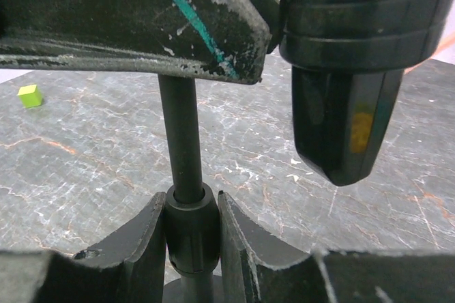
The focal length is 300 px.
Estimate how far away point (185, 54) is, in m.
0.070
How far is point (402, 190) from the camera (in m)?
0.301
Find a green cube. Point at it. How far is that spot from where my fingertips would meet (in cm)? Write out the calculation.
Where the fingertips would meet: pixel (193, 198), depth ≈ 15.0 cm
Green cube: pixel (30, 95), depth ≈ 45.8 cm
Ahead = object depth − fingertip depth = 45.8 − 15.0 = 30.8 cm
Right of the fingertips ≈ -25.8 cm
Down from the fingertips ≈ -12.6 cm
Straight-line distance = √(ahead² + right² + down²) = √(30.8² + (-25.8)² + (-12.6)²) = 42.1 cm
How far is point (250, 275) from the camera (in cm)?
5.6
